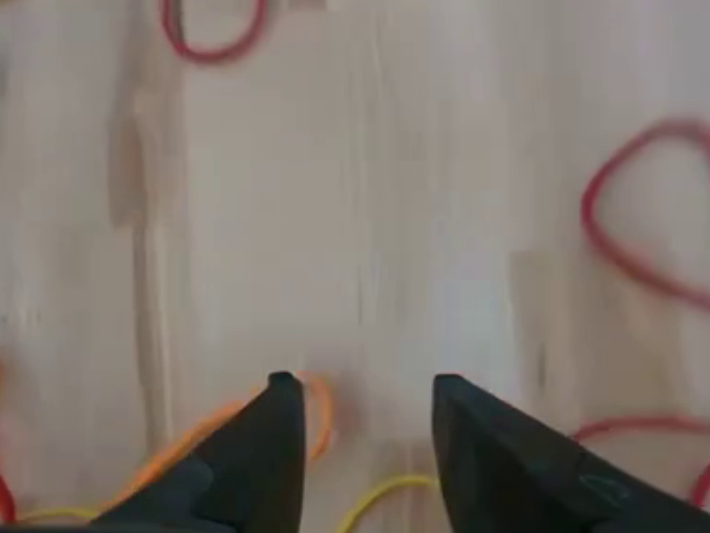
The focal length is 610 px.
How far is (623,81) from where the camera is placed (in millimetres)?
181

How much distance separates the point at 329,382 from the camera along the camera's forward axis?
0.161m

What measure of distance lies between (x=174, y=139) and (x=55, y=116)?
0.037 metres

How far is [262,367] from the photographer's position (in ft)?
0.529

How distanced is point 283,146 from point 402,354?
6.8cm

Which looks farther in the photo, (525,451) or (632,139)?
(632,139)

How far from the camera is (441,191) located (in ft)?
0.568

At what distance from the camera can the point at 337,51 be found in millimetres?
181

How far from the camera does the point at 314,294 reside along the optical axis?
0.544 feet

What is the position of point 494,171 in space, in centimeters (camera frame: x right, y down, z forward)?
(3.9, -2.7, 17.5)

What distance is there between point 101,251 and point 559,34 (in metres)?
0.147

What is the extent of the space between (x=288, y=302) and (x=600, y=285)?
8.5cm

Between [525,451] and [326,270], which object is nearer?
[525,451]

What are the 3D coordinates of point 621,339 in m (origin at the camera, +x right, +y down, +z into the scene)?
(0.071, 0.020, 0.166)

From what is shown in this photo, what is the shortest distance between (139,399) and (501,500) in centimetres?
11.3

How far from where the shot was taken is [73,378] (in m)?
0.159

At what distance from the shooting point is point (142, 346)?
16.1 centimetres

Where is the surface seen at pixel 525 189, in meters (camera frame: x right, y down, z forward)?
(0.047, -0.021, 0.174)

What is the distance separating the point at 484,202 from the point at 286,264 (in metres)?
0.058

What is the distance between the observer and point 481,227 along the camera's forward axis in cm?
17.1

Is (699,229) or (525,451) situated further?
(699,229)
